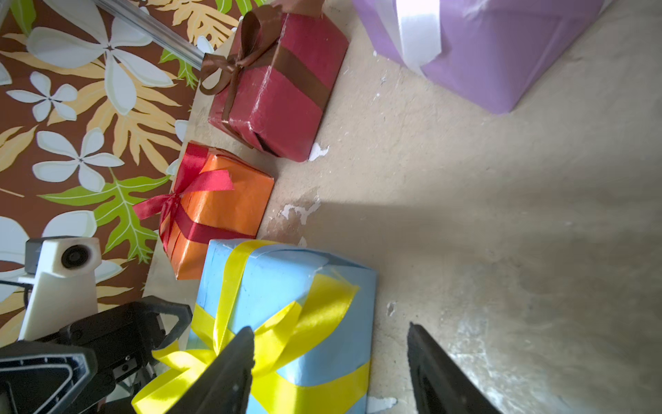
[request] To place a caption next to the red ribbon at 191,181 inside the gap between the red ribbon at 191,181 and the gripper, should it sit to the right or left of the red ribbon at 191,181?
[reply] right
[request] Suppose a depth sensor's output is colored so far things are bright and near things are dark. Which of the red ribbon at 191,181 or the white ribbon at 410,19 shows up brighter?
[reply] the red ribbon
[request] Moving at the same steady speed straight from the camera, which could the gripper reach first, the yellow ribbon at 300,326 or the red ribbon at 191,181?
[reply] the yellow ribbon
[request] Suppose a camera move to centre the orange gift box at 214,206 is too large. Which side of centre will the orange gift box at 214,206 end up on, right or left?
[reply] right
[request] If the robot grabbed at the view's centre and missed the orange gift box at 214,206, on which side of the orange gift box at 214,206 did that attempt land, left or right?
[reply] right
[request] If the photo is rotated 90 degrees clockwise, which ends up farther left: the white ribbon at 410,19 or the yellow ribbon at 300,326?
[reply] the yellow ribbon
